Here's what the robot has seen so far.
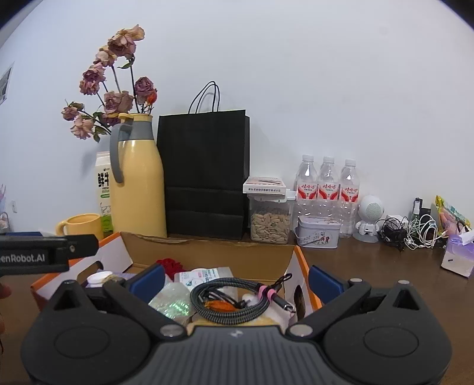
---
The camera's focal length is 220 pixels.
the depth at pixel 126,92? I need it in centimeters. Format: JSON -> {"answer_cm": 44.8}
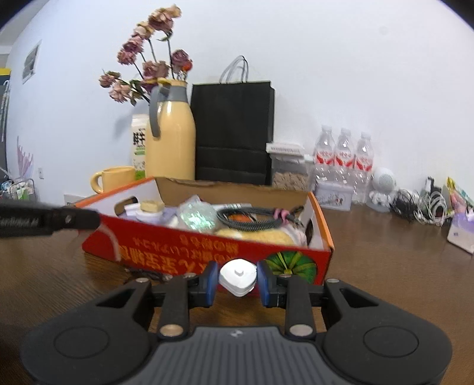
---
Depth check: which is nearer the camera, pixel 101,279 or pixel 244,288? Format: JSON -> {"answer": "pixel 244,288"}
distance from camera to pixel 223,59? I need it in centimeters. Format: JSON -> {"answer_cm": 61.9}
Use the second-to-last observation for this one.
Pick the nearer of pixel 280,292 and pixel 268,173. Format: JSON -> {"answer": "pixel 280,292"}
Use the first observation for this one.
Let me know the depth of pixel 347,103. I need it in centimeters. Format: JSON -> {"answer_cm": 53.6}
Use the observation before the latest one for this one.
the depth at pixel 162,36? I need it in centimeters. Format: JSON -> {"answer_cm": 56.1}
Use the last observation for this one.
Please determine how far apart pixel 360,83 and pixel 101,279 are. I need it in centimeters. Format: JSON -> {"answer_cm": 80.1}
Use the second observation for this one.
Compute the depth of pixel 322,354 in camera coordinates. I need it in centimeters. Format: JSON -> {"answer_cm": 4.5}
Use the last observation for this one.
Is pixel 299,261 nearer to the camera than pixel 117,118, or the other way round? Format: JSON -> {"answer": "pixel 299,261"}
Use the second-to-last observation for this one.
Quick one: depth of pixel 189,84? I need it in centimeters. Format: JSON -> {"answer_cm": 59.8}
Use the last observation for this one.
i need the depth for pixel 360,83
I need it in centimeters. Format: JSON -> {"answer_cm": 52.7}
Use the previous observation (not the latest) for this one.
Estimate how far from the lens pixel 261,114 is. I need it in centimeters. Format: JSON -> {"answer_cm": 59.1}
